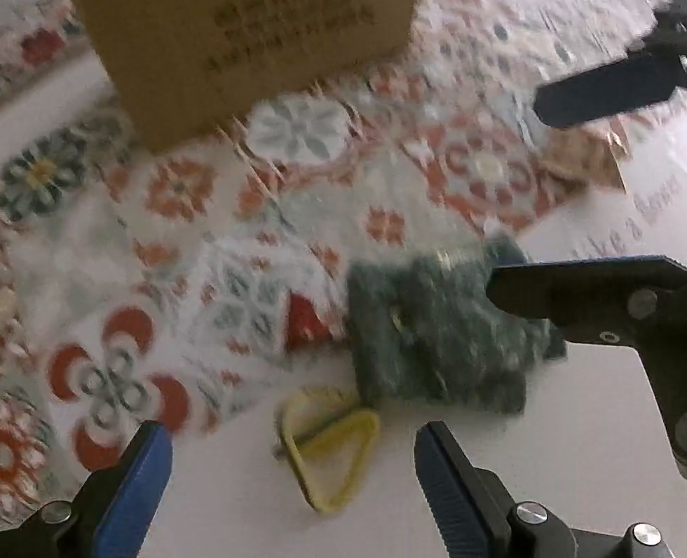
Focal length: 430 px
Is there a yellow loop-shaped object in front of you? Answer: Yes, there is.
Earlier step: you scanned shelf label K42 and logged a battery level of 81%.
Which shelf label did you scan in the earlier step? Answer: Shelf label K42
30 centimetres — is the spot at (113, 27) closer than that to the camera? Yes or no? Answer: yes
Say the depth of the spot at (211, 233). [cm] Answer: about 25.0 centimetres
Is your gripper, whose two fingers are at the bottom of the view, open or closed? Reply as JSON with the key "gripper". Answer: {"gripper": "open"}
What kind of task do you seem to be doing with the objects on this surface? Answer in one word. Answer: Manipulation
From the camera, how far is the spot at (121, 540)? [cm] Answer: about 6.8 centimetres
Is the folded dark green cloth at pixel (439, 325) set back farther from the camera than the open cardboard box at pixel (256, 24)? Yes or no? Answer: no
